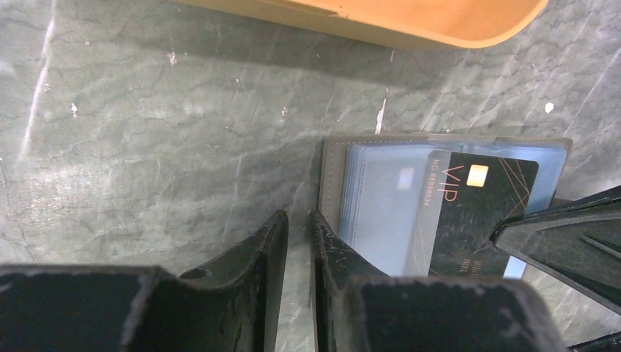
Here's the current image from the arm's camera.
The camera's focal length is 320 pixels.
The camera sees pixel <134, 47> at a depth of 110 millimetres.
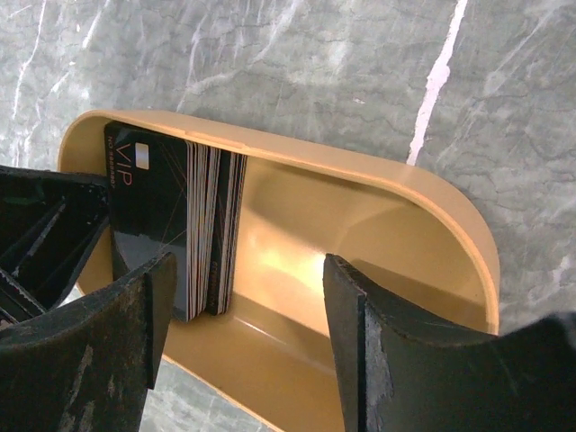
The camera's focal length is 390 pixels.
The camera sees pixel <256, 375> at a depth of 166 millimetres.
